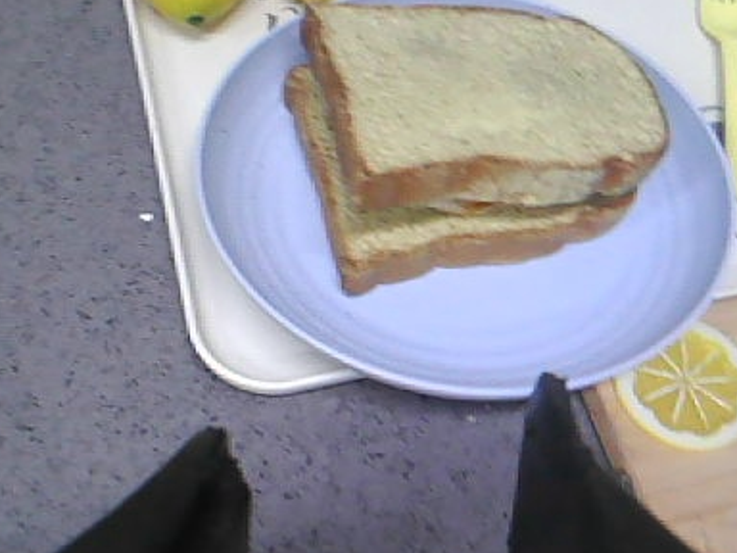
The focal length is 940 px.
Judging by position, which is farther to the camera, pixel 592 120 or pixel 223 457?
pixel 592 120

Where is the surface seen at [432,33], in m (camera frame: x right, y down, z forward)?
(0.027, -0.100, 0.388)

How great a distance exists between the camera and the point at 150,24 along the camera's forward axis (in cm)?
45.5

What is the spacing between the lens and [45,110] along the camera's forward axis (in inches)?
16.76

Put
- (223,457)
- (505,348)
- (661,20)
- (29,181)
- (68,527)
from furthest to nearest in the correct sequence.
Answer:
(661,20) > (29,181) > (505,348) > (68,527) > (223,457)

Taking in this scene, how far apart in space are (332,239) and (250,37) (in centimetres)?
13.5

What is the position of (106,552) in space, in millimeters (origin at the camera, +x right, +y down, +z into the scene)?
(-24, 25, 88)

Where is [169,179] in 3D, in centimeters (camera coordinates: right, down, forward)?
(-8.5, -4.2, 41.0)

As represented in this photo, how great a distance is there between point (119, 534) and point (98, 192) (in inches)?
13.13

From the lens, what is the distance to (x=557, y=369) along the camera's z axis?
1.143ft

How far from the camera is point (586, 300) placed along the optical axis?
1.271ft

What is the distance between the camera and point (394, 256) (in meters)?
0.36

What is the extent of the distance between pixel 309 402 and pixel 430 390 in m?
0.06

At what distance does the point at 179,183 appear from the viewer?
0.41 m

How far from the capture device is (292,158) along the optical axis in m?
0.42

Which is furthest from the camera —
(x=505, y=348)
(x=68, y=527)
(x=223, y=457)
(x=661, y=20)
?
(x=661, y=20)

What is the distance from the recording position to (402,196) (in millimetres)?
338

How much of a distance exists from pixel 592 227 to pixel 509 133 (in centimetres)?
6.4

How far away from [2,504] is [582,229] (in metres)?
0.24

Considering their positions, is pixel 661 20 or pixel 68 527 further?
pixel 661 20

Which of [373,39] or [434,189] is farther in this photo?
[373,39]

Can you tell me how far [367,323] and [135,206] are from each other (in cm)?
11.6

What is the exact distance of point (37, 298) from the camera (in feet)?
1.23
